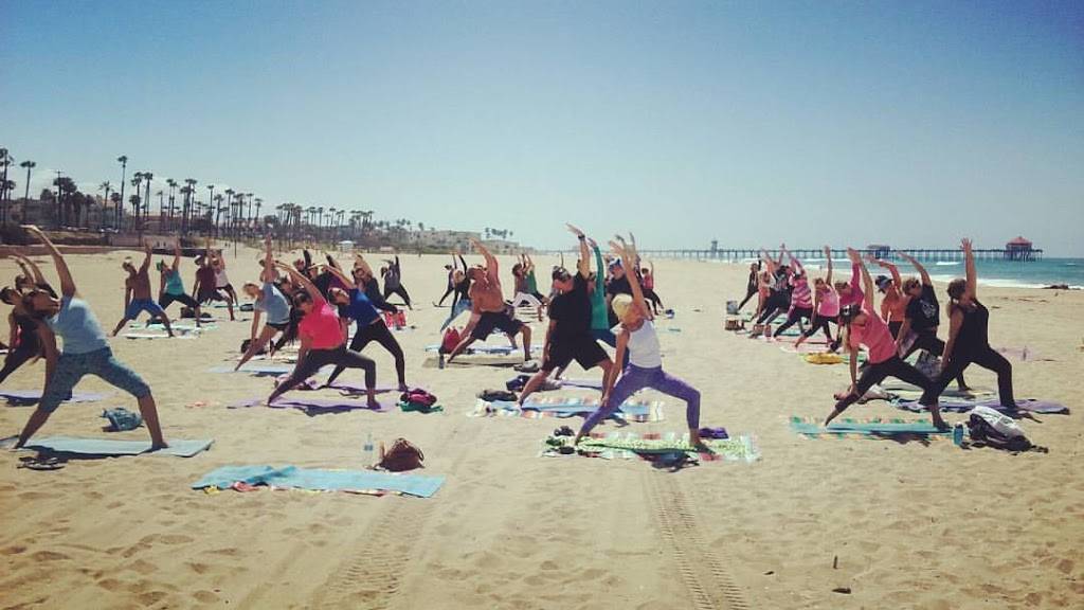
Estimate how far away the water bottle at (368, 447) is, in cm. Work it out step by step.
Opposite edges: (368, 433), (367, 465)
True span ≈ 31.2 cm
Span in pixels = √((368 - 367)² + (465 - 433)²) = 32 px
Focal length ≈ 690 px
Depth = focal length · true span / span in pixels = 690 · 31.2 / 32 = 672.8 cm
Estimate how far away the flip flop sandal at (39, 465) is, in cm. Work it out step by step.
Opposite edges: (20, 464), (65, 465)
True span ≈ 39.0 cm
Span in pixels = √((65 - 20)² + (465 - 464)²) = 45 px
Depth = focal length · true span / span in pixels = 690 · 39.0 / 45 = 598.0 cm
